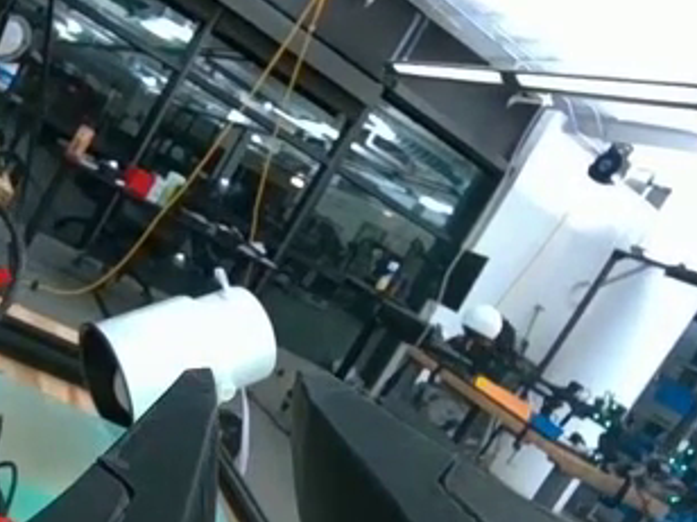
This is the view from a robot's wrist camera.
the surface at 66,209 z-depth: 3938 millimetres
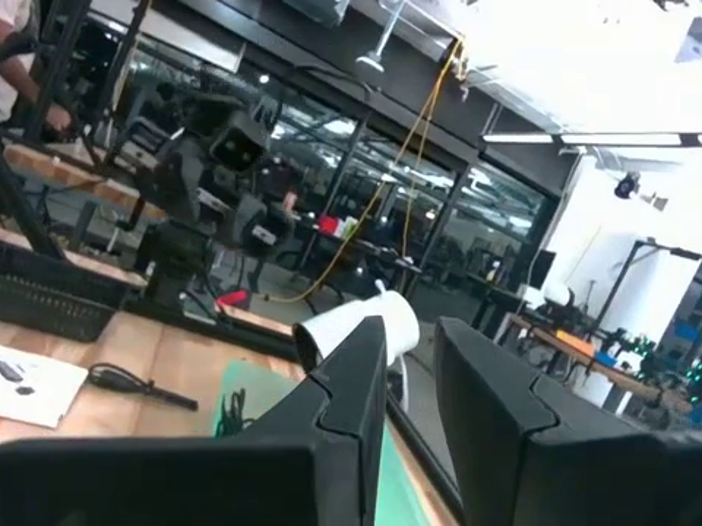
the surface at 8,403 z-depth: 396 millimetres
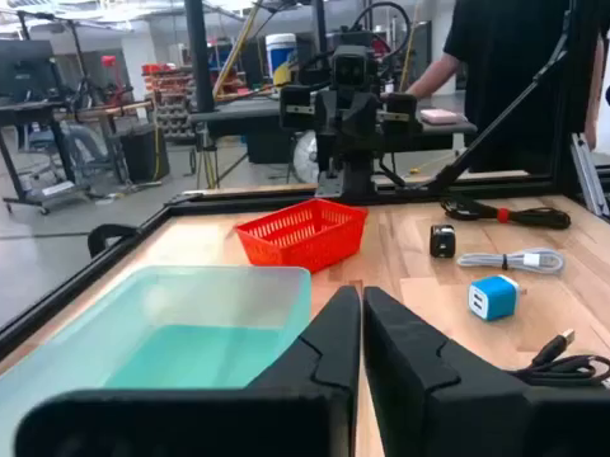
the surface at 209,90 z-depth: 1045 millimetres
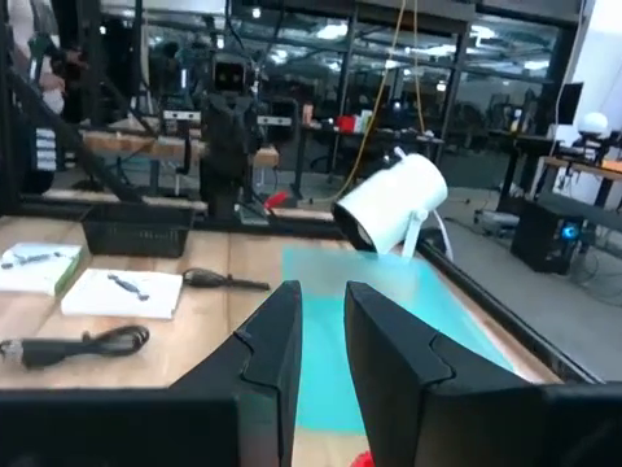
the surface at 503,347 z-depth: 506 millimetres
